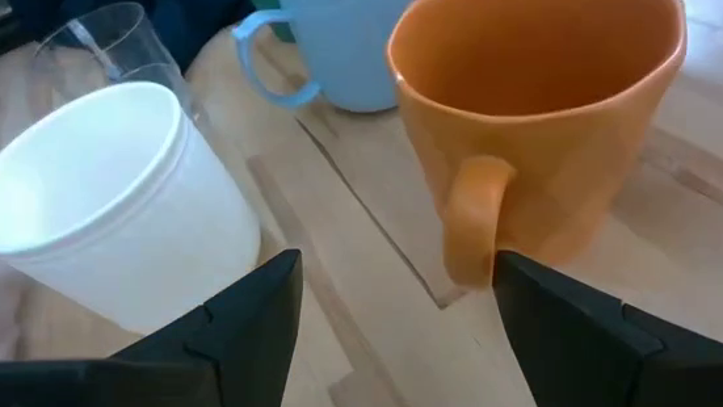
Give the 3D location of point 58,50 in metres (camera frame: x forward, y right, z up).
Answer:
(0.286, -0.203, 0.102)

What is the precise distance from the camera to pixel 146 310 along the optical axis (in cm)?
17.9

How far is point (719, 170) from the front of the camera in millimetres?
191

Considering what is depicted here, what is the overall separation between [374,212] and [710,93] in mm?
187

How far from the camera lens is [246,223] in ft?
0.673

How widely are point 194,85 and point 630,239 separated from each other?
326 millimetres

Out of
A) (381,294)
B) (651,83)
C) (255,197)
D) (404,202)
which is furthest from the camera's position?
(255,197)

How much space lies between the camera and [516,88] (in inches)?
7.32

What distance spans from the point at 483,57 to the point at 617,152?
7.4cm

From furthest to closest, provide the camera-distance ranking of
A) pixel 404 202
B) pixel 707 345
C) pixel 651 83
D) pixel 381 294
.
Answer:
pixel 404 202 > pixel 381 294 > pixel 651 83 > pixel 707 345

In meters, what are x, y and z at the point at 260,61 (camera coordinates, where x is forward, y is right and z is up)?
(0.352, -0.083, 0.118)

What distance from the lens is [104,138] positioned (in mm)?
191

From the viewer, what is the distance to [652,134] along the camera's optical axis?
0.694 ft

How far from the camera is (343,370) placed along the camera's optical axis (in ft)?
0.591

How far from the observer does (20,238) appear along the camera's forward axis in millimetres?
147

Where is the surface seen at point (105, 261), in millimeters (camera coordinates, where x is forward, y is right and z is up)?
(149, -89, -20)

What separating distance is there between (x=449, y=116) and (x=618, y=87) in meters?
0.082

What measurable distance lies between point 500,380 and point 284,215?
0.138 m

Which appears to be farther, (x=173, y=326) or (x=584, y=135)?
(x=584, y=135)

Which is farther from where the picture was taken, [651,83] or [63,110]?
[63,110]

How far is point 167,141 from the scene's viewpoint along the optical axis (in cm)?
15.3

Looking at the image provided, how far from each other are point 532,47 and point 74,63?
0.946 ft
